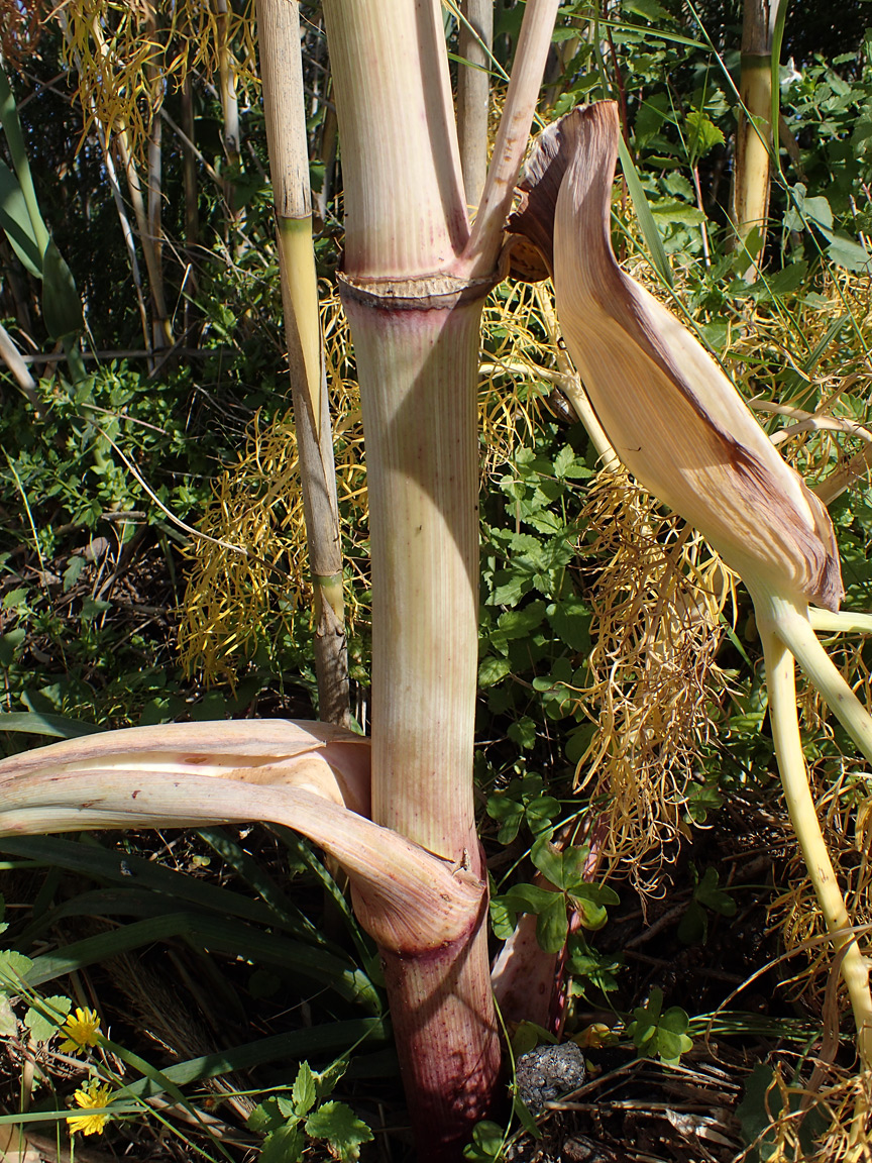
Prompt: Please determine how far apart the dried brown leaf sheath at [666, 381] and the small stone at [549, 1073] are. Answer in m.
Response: 0.318 meters

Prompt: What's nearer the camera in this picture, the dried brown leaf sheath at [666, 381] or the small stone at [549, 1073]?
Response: the dried brown leaf sheath

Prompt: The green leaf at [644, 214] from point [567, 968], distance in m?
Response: 0.367 meters

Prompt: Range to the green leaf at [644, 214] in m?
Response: 0.391 meters

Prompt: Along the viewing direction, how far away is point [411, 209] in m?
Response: 0.394 meters

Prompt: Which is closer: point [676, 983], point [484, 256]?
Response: point [484, 256]

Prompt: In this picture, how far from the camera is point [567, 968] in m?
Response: 0.586 meters

